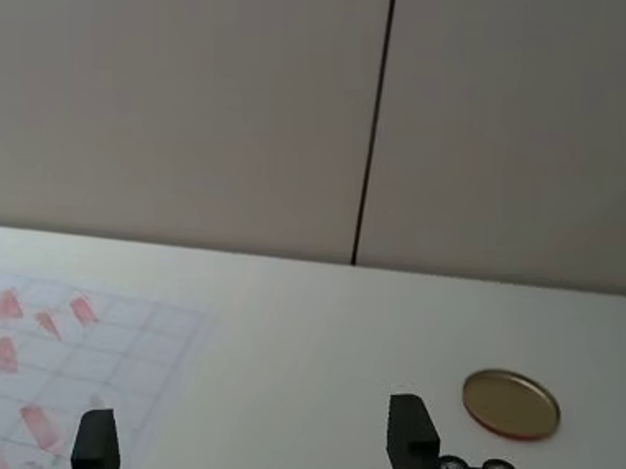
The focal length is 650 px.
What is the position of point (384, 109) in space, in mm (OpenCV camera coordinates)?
(59, -106, 561)

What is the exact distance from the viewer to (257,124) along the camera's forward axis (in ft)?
1.857

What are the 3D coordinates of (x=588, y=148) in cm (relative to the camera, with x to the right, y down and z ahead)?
(23.0, -7.2, 57.4)

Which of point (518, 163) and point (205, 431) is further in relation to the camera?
point (518, 163)

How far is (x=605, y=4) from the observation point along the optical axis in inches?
20.82

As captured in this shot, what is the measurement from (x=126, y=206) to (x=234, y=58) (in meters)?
0.172

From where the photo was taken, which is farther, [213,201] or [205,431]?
[213,201]

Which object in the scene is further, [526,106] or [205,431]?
[526,106]

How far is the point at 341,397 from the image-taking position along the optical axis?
18.44 inches

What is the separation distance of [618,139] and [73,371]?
0.478 metres

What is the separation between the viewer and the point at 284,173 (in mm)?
584

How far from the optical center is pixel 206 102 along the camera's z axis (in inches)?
21.99

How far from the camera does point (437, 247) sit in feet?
2.010

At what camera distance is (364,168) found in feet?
1.911

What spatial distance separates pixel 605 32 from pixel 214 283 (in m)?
0.372

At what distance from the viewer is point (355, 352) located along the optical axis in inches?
19.91

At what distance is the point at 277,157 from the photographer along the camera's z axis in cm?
57.7

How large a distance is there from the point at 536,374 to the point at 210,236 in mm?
304

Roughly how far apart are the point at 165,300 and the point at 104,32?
0.761 ft

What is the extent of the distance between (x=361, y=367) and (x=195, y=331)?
0.432ft

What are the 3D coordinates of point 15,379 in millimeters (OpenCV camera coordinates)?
(-212, 104, 439)
